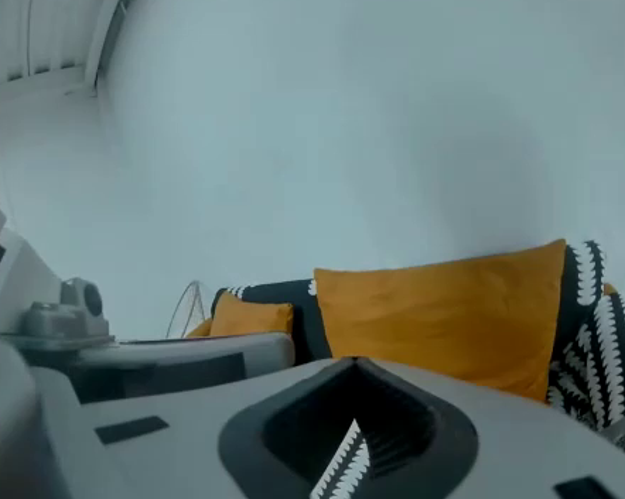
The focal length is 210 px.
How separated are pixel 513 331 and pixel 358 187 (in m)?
0.44

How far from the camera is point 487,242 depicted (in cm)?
37.1

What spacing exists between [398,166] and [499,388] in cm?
48.8

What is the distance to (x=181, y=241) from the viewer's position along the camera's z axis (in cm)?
123.9

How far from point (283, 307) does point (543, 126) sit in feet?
2.65

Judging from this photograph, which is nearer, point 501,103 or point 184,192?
point 501,103

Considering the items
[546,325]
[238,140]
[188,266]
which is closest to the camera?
[546,325]

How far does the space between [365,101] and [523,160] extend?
35.8 cm

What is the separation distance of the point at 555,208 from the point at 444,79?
351 mm

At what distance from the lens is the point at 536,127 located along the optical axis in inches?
9.05

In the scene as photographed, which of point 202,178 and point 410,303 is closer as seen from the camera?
point 410,303

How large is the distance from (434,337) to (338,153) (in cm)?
45.7

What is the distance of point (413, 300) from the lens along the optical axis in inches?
13.23

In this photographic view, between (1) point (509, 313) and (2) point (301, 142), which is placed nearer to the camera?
(1) point (509, 313)

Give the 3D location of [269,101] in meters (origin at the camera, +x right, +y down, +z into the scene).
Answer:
(-0.137, -0.413, 0.543)

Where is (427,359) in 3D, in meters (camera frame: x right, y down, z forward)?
(0.198, 0.202, 0.318)

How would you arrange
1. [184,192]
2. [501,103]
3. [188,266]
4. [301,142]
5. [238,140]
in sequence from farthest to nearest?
[188,266], [184,192], [238,140], [301,142], [501,103]

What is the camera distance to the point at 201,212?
97.1 centimetres

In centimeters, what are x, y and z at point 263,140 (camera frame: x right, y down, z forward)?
(-15.4, -32.1, 60.9)

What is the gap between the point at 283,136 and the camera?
56.6 centimetres

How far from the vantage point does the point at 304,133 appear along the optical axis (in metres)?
0.53

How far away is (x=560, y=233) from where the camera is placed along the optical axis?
0.26 metres

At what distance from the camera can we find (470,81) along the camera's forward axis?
0.894ft
